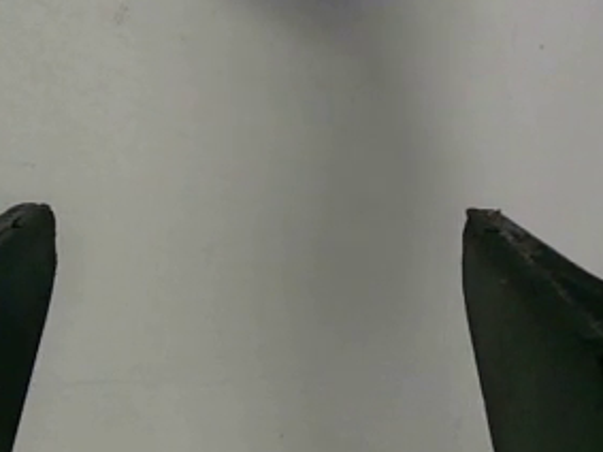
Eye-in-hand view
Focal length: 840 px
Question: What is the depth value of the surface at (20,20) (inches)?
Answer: 8.2 in from the camera.

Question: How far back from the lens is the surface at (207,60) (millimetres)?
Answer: That's 265 mm.

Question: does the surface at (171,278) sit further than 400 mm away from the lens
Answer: no

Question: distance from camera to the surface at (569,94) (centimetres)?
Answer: About 52.6 cm from the camera.

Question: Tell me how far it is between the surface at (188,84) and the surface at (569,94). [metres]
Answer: roughly 0.337 m

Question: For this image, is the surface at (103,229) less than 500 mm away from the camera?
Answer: yes

